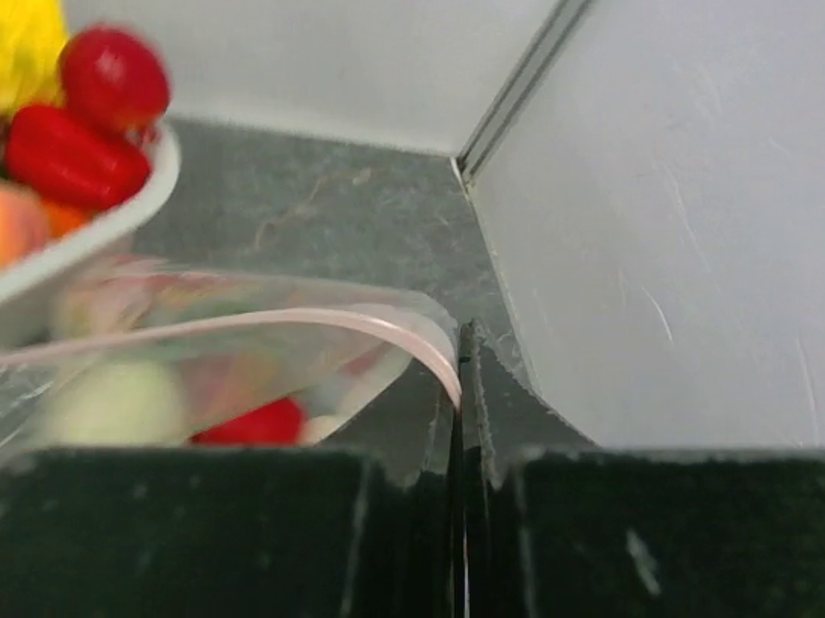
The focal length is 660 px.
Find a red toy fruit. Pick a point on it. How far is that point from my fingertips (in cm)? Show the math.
Where the fingertips would meet: at (459, 330), depth: about 15.0 cm
Red toy fruit: at (108, 64), depth: about 44.8 cm
Ahead = object depth - fingertip depth = 44.8 - 15.0 = 29.8 cm
Right of the fingertips: about -24.4 cm
Down from the fingertips: about -14.8 cm
Straight-line distance = sqrt(ahead^2 + right^2 + down^2) = sqrt(29.8^2 + (-24.4)^2 + (-14.8)^2) = 41.3 cm
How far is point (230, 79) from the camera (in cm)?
72.1
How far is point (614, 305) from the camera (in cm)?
66.1
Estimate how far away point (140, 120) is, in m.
0.475
